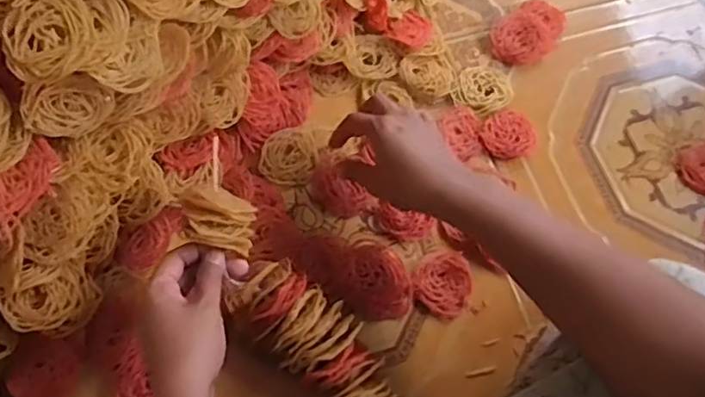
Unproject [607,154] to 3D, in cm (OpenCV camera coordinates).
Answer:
(25.9, -4.7, 65.9)

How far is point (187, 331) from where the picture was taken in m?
0.414

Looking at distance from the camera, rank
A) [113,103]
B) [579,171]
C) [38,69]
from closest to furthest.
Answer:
[38,69], [113,103], [579,171]

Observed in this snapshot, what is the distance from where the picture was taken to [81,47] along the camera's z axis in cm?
37.8

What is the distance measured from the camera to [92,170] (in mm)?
433

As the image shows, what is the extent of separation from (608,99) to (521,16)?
12.8 centimetres

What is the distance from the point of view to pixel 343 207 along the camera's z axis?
1.967 ft

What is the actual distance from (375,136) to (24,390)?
366mm

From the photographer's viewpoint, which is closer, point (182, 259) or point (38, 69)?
point (38, 69)

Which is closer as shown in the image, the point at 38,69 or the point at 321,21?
the point at 38,69

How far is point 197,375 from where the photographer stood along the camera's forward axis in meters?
0.402

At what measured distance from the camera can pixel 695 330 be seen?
0.394 metres

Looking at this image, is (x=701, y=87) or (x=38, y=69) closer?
(x=38, y=69)

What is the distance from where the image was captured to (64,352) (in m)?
0.511

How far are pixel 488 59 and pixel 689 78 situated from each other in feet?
0.729

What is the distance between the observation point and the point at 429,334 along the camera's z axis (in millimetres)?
572

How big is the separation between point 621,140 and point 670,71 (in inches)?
4.46

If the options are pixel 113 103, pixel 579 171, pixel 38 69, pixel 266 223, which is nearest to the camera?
pixel 38 69

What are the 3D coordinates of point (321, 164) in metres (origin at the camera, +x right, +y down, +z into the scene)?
(-0.033, -0.035, 0.610)

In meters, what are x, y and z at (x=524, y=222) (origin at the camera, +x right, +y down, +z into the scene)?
(0.121, 0.016, 0.455)

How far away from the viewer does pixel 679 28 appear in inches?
28.75

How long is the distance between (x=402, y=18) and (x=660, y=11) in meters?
0.309

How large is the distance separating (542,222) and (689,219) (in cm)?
27.0
